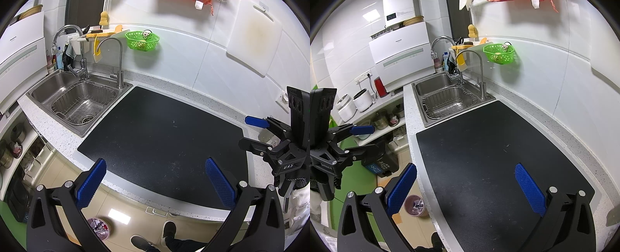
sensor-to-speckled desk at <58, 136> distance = 0.341m
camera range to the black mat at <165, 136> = 0.430m
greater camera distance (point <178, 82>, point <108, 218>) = Point <108, 218>
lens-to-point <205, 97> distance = 0.576m
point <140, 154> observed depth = 0.364m
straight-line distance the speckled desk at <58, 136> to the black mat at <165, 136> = 0.411m
